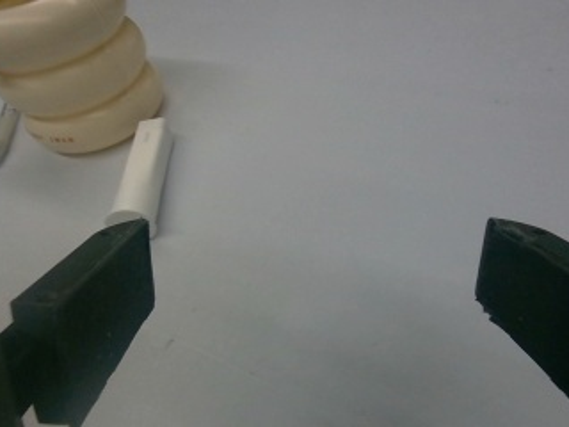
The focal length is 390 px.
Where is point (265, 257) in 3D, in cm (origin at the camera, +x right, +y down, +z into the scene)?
(-1.0, 2.2, 20.0)

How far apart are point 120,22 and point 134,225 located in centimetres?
20.6

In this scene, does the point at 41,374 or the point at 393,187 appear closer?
the point at 41,374

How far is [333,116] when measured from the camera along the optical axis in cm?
26.4

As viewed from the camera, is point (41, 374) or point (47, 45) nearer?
point (41, 374)

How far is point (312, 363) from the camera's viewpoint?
16.3cm

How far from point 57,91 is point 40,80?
10 mm

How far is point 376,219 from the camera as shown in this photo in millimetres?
205

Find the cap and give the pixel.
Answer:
[143,173]

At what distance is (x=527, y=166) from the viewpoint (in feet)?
0.702

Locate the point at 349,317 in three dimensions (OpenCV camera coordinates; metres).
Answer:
(0.029, 0.047, 0.173)

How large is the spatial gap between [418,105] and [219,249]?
0.163 metres

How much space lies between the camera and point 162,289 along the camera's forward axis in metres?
0.196

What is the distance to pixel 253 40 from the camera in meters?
0.351

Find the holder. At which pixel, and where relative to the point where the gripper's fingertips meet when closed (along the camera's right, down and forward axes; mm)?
[64, 80], offset (-139, -88, 116)

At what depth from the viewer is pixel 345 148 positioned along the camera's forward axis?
24.2 centimetres

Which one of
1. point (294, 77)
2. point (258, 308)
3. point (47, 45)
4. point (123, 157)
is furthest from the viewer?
point (294, 77)

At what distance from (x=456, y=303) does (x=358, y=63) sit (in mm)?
206

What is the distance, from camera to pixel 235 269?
0.197 meters
